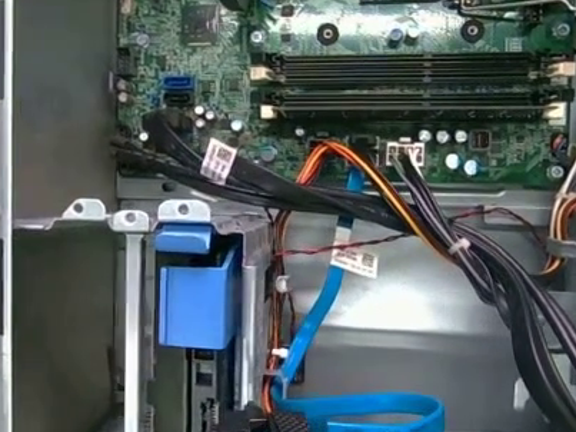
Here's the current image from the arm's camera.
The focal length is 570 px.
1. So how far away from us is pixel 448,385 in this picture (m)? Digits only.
0.336
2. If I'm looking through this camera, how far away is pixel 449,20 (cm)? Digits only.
31.2
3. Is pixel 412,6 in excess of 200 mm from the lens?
Yes.
